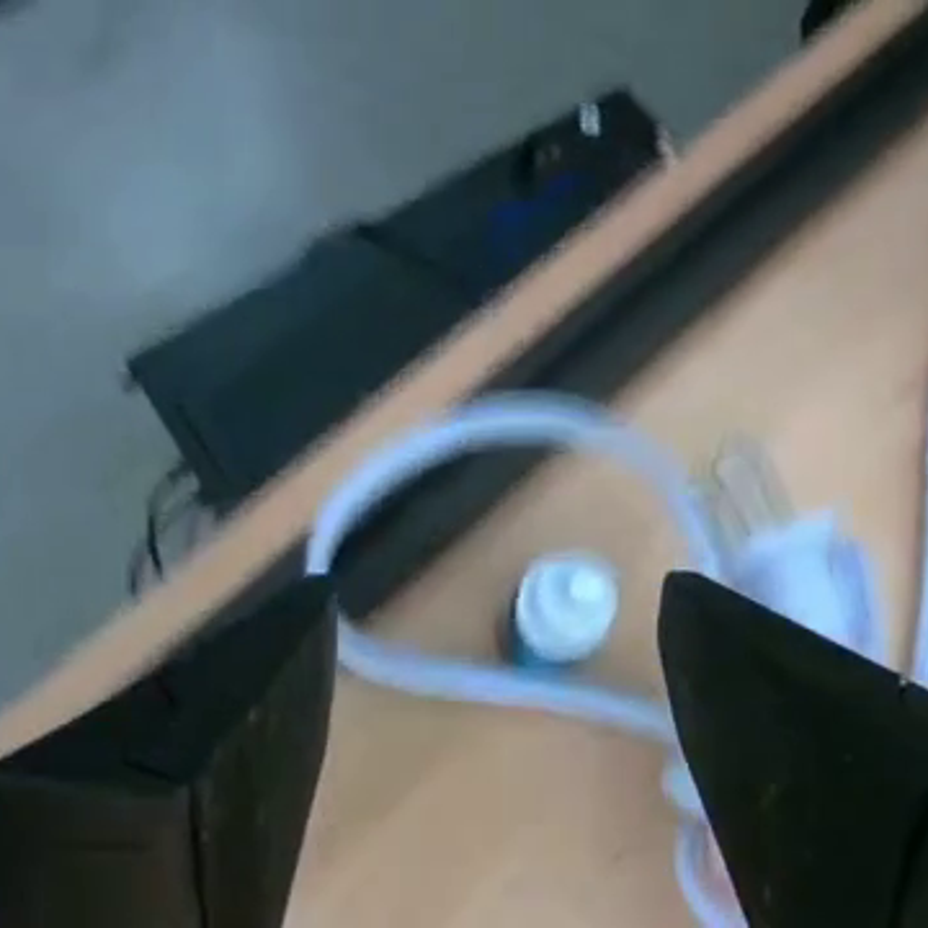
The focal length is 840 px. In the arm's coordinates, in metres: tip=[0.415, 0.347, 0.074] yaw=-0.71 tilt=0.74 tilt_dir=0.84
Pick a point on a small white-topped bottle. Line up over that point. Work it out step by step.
Small white-topped bottle: pixel (560, 612)
Going straight down, the gripper lands at: (472, 694)
Offset right in the image ≈ 0.014 m
Offset up in the image ≈ 0.011 m
Image right, in the arm's axes = (cos(yaw), sin(yaw)) = (cos(-0.71), sin(-0.71)) = (0.758, -0.652)
Image up, in the arm's axes = (-sin(yaw), cos(yaw)) = (0.652, 0.758)
Move = offset right × image right + offset up × image up = 0.014 × (0.758, -0.652) + 0.011 × (0.652, 0.758) = (0.018, -0.001) m
Goal = tip + move = (0.415, 0.347) + (0.018, -0.001) = (0.433, 0.346) m
Distance to move = √(0.018² + (-0.001)²) = 0.018 m
Lined up before moving (within 0.02 m)? 0.018 < 0.02, so yes
